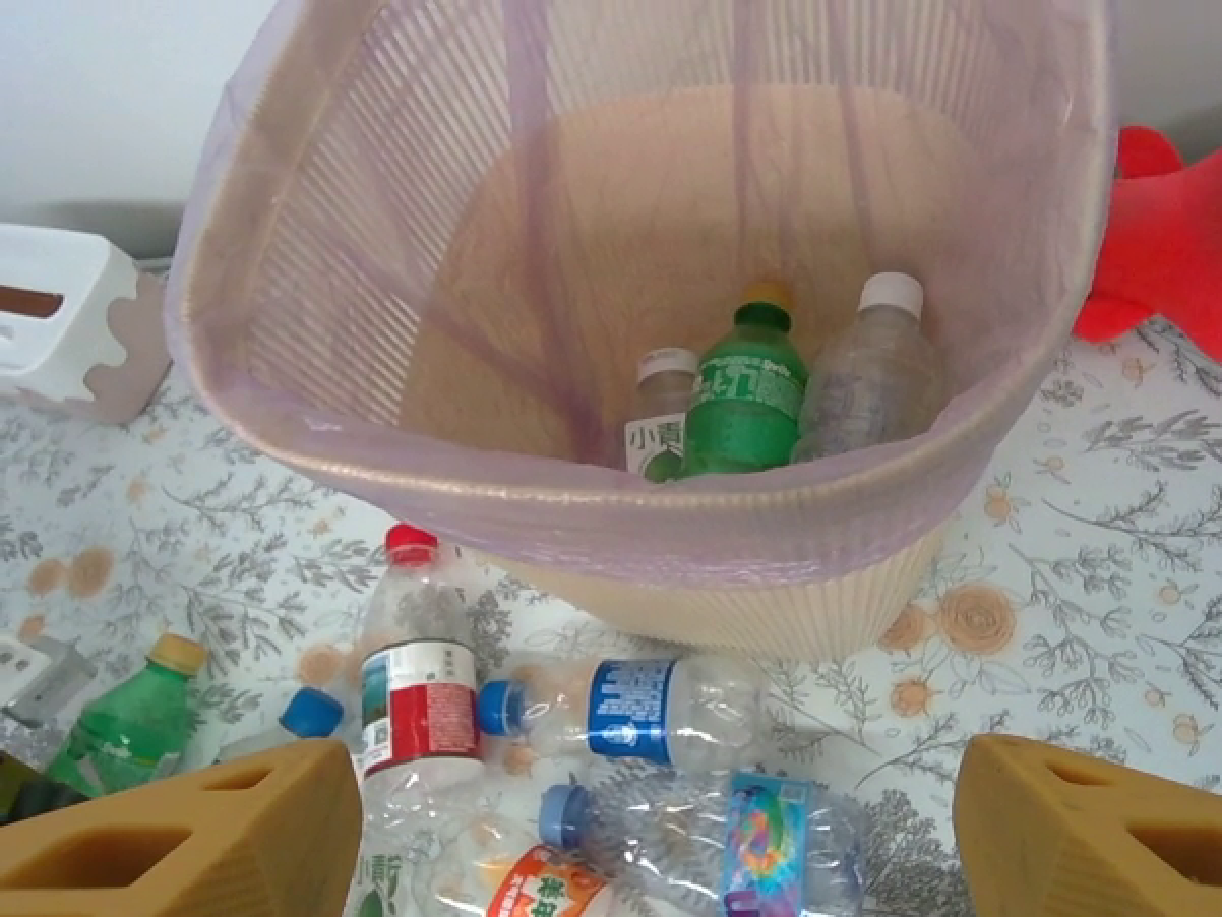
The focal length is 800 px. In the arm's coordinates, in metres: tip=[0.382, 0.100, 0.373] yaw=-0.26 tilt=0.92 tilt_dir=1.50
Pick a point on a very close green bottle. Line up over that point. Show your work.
Very close green bottle: at (743, 417)
Where the gripper would land: (819, 838)
Offset right in the image: about -0.016 m
Offset up in the image: about 0.190 m
Image right, in the arm's axes = (cos(yaw), sin(yaw)) = (cos(-0.26), sin(-0.26)) = (0.966, -0.257)
Image up, in the arm's axes = (-sin(yaw), cos(yaw)) = (0.257, 0.966)
Move = offset right * image right + offset up * image up = -0.016 * (0.966, -0.257) + 0.190 * (0.257, 0.966) = (0.033, 0.188) m
New position = tip + move = (0.382, 0.100) + (0.033, 0.188) = (0.415, 0.288) m
Length of the move = sqrt(0.033^2 + 0.188^2) = 0.191 m
Lined up before the move (within 0.02 m)? 0.191 >= 0.02, so no
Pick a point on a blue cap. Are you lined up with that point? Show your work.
Blue cap: at (314, 712)
Where the gripper would land: (819, 838)
Offset right in the image: about -0.283 m
Offset up in the image: about 0.071 m
Image right, in the arm's axes = (cos(yaw), sin(yaw)) = (cos(-0.26), sin(-0.26)) = (0.966, -0.257)
Image up, in the arm's axes = (-sin(yaw), cos(yaw)) = (0.257, 0.966)
Move = offset right * image right + offset up * image up = -0.283 * (0.966, -0.257) + 0.071 * (0.257, 0.966) = (-0.255, 0.141) m
New position = tip + move = (0.382, 0.100) + (-0.255, 0.141) = (0.127, 0.241) m
Length of the move = sqrt((-0.255)^2 + 0.141^2) = 0.291 m
Lined up (within 0.02 m)? 0.291 >= 0.02, so no
